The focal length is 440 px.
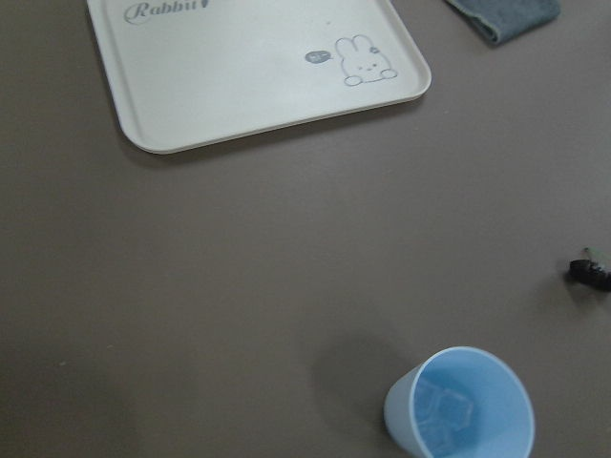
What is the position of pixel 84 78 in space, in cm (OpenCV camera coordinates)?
(-20.3, -14.1, 40.7)

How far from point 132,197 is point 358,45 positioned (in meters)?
0.282

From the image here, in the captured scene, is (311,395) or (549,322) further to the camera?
(549,322)

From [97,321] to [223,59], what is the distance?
0.270m

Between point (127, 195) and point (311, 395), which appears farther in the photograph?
point (127, 195)

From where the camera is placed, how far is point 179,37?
44.0cm

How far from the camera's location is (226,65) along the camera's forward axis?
0.435 m

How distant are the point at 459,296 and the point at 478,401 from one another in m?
0.097

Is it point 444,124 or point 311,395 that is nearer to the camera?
point 311,395

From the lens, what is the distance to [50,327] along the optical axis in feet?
1.051

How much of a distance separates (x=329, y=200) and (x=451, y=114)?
167mm

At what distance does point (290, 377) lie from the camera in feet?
1.088

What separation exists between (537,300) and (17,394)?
410 mm

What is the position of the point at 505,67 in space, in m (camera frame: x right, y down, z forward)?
(0.222, -0.183, 0.492)

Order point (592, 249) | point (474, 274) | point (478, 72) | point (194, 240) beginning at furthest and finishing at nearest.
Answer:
1. point (478, 72)
2. point (592, 249)
3. point (474, 274)
4. point (194, 240)

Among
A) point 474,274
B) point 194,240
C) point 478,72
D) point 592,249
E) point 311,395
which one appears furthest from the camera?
point 478,72

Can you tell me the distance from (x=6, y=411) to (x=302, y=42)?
409mm

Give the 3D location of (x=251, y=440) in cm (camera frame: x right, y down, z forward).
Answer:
(-3.8, 14.7, 31.2)

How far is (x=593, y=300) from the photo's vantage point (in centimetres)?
39.4

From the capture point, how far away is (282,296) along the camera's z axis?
1.163ft

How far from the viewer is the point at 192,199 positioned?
1.232 ft

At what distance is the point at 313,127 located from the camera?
42.3 cm

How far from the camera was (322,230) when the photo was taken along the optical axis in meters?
0.382
